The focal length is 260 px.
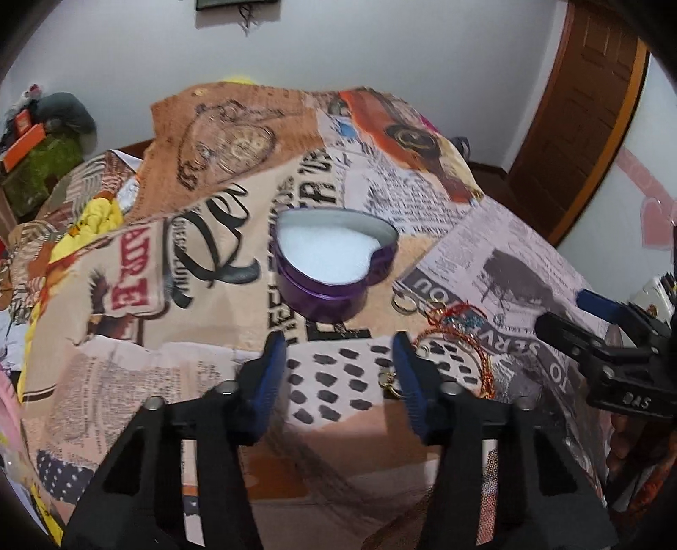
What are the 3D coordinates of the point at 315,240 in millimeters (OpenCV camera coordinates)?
(-18, -24, 197)

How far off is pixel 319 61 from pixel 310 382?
4.706ft

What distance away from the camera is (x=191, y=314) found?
181 millimetres

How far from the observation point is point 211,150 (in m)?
0.43

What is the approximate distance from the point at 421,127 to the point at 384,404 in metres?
0.71

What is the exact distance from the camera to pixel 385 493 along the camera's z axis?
82mm

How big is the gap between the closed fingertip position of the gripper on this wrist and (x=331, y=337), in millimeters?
30

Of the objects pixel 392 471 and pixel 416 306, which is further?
pixel 416 306

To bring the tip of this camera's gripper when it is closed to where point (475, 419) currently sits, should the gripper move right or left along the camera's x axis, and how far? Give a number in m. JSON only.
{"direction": "right", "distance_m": 0.040}

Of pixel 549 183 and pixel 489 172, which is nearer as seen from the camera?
pixel 549 183

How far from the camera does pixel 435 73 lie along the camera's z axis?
1133 millimetres

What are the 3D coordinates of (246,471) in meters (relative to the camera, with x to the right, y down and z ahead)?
(-0.047, 0.101, 0.097)

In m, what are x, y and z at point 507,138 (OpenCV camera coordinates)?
(1.384, -1.095, 1.586)

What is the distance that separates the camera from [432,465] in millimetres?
94

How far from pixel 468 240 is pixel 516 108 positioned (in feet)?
6.72

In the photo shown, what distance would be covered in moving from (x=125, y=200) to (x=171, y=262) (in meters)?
0.43

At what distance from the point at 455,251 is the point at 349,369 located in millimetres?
169

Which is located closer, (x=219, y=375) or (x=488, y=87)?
(x=219, y=375)

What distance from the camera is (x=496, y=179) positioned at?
179.4 centimetres

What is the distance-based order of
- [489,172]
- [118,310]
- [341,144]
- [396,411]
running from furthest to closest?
[489,172]
[341,144]
[118,310]
[396,411]

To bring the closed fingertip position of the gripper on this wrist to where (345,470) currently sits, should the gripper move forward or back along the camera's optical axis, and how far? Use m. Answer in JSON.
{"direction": "back", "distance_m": 0.039}

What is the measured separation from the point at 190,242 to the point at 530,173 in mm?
2212

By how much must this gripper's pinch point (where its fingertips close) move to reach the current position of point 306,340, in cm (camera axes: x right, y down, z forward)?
(-1.9, 0.7, 2.5)

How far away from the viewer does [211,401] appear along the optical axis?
69 mm

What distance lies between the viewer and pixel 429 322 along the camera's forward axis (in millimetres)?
182

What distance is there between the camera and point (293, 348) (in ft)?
0.50

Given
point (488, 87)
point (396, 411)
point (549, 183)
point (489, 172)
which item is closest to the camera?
point (396, 411)
